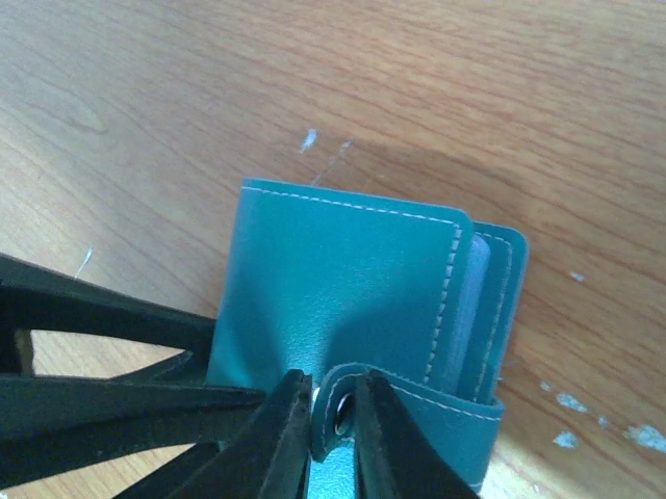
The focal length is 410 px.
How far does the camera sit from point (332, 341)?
0.330 feet

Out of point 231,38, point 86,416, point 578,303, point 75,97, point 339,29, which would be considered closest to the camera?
point 86,416

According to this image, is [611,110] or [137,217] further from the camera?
[137,217]

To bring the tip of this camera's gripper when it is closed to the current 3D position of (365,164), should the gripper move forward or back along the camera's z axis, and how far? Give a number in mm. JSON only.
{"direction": "forward", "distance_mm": 25}

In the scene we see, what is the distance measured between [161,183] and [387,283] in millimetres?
109

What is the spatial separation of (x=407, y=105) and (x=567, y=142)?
1.67 inches

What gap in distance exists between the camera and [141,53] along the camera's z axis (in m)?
0.169

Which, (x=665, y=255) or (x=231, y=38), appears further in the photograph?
(x=231, y=38)

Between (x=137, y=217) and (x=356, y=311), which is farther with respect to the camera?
(x=137, y=217)

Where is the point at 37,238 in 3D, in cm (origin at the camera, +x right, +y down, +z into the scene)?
(-14.6, -0.4, 20.0)

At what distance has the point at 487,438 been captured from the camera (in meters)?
0.090

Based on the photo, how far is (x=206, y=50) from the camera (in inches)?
5.98

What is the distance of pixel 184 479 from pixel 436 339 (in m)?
0.068

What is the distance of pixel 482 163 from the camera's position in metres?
0.106

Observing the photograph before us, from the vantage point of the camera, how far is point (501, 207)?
10.3 centimetres

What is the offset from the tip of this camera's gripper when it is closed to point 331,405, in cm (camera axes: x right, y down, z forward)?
(-0.2, 0.1, -0.9)

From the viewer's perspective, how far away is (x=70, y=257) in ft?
0.614

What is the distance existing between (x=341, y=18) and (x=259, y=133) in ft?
0.147

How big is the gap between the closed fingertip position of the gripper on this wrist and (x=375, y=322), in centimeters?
1.7

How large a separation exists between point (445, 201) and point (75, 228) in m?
0.167

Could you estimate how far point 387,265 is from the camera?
3.74 inches

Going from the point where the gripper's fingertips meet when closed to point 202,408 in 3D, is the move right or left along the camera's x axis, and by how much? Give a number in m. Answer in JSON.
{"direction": "left", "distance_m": 0.031}

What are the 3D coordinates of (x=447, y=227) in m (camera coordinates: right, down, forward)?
(0.025, -0.005, 0.090)

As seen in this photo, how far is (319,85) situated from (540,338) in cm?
9.6

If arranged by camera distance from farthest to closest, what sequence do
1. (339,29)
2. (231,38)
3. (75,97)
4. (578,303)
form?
(75,97) → (231,38) → (339,29) → (578,303)

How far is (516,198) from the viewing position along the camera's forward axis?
10.1 cm

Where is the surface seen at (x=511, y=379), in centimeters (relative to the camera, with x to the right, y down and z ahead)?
(4.5, 3.3, 10.1)
